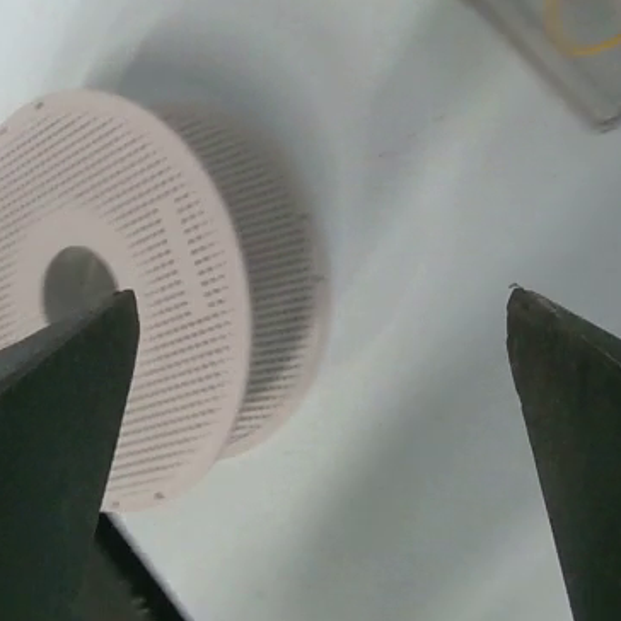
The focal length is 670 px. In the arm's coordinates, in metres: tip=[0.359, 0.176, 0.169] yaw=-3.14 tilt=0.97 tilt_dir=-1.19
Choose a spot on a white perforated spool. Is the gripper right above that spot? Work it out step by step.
White perforated spool: pixel (285, 260)
Spot straight below the gripper: (493, 262)
Offset right in the image ~ -0.089 m
Offset up in the image ~ 0.000 m
Image right, in the arm's axes = (cos(yaw), sin(yaw)) = (cos(-3.14), sin(-3.14)) = (-1.000, -0.002)
Image up, in the arm's axes = (-sin(yaw), cos(yaw)) = (0.002, -1.000)
Move = offset right * image right + offset up * image up = -0.089 * (-1.000, -0.002) + 0.000 * (0.002, -1.000) = (0.089, 0.000) m
Target = tip + move = (0.359, 0.176) + (0.089, 0.000) = (0.448, 0.176) m
Length of the move = sqrt(0.089**2 + 0.000**2) = 0.089 m
Lined up (within 0.02 m)? 0.089 >= 0.02, so no
